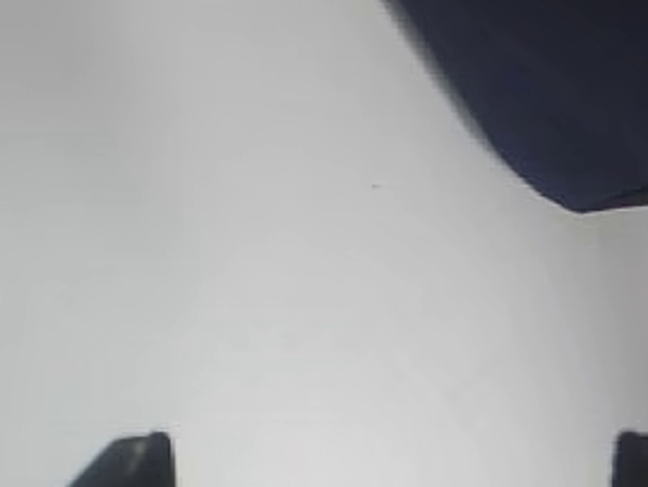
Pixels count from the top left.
Q: distance between the point at column 238, row 10 and the point at column 111, row 147 in m? Just the number.

0.056

Give the depth of the point at column 111, row 147 relative to the camera. Give it in m. Just the number.

0.348

What's the depth of the point at column 238, row 10 in this frame in m? Just the number.

0.353

